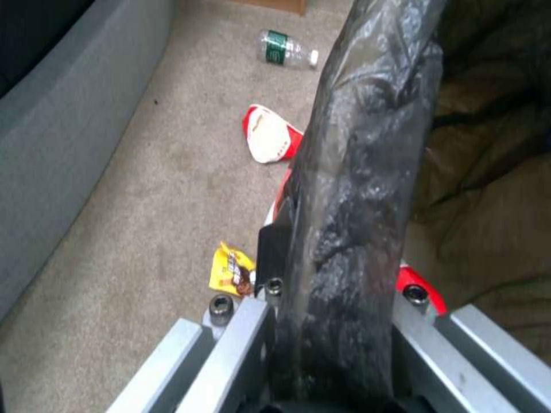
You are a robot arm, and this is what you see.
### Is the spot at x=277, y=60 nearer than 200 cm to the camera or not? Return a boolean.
True

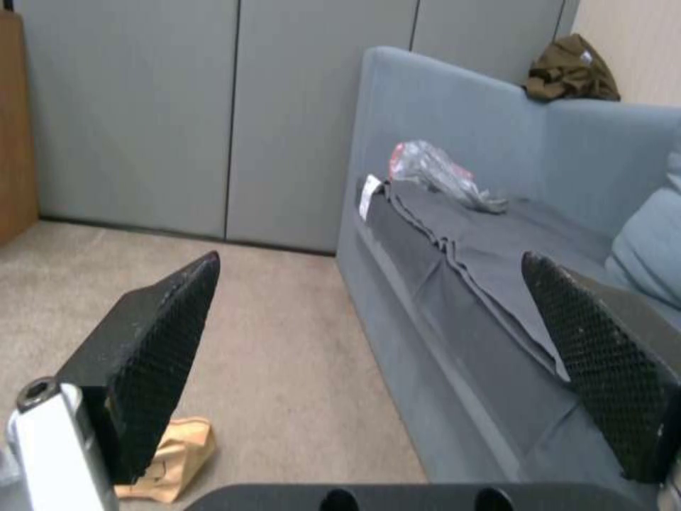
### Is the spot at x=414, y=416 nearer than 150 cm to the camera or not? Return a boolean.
True

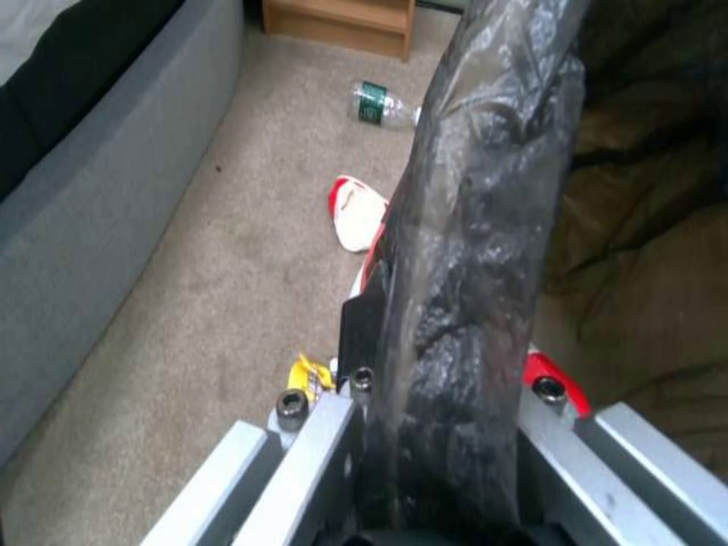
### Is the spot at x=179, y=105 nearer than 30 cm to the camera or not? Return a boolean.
False

